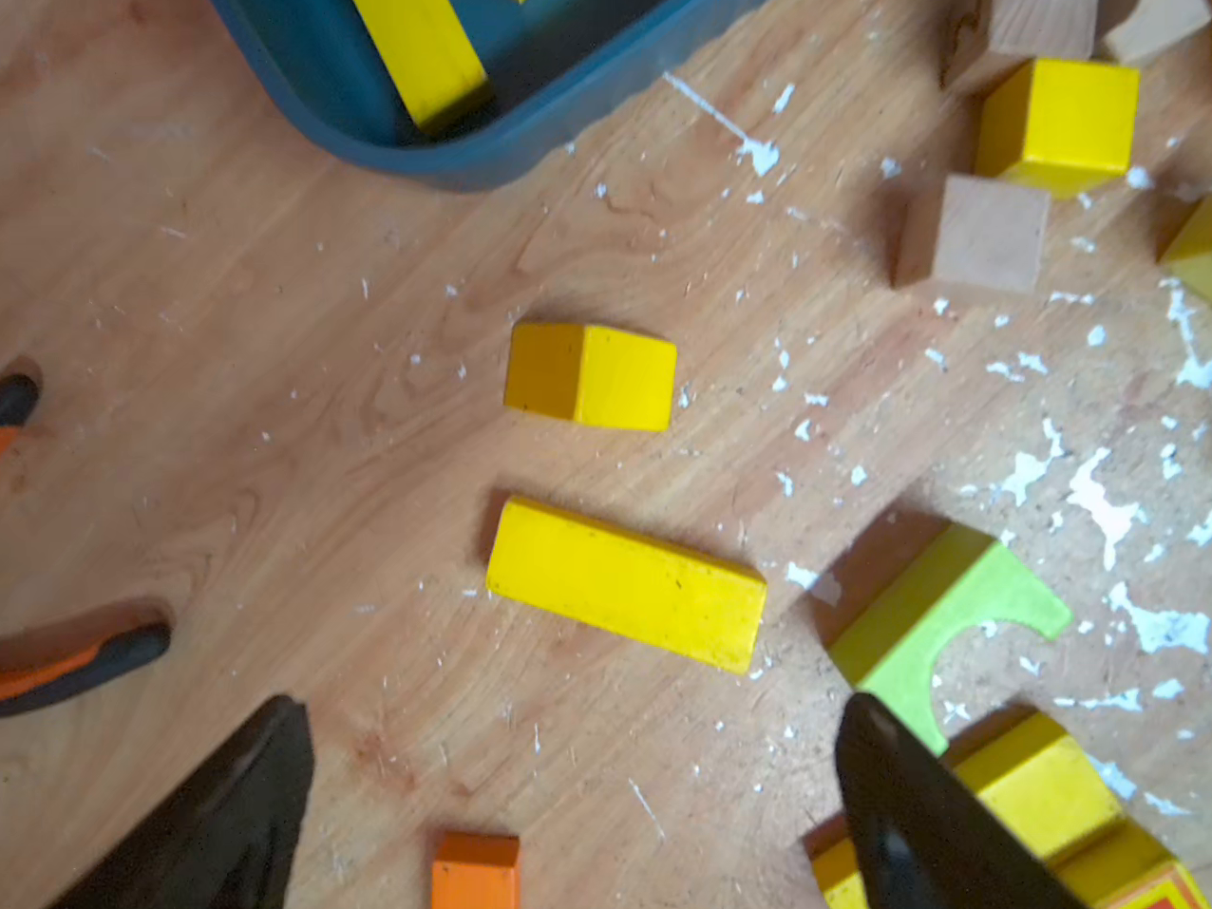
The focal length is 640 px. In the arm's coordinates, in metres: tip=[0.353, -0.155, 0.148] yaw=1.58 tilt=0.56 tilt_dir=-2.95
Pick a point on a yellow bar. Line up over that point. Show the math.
Yellow bar: at (674, 598)
Going straight down, the gripper lands at: (604, 557)
Error right in the image: about 0.023 m
Error up in the image: about -0.012 m
Image right, in the arm's axes = (cos(yaw), sin(yaw)) = (cos(1.58), sin(1.58)) = (-0.009, 1.000)
Image up, in the arm's axes = (-sin(yaw), cos(yaw)) = (-1.000, -0.009)
Move = error right * image right + error up * image up = 0.023 * (-0.009, 1.000) + (-0.012) * (-1.000, -0.009) = (0.012, 0.023) m
Target = tip + move = (0.353, -0.155) + (0.012, 0.023) = (0.365, -0.132) m
Distance to move = sqrt(0.012^2 + 0.023^2) = 0.026 m
Lined up before moving (within 0.02 m)? 0.026 >= 0.02, so no
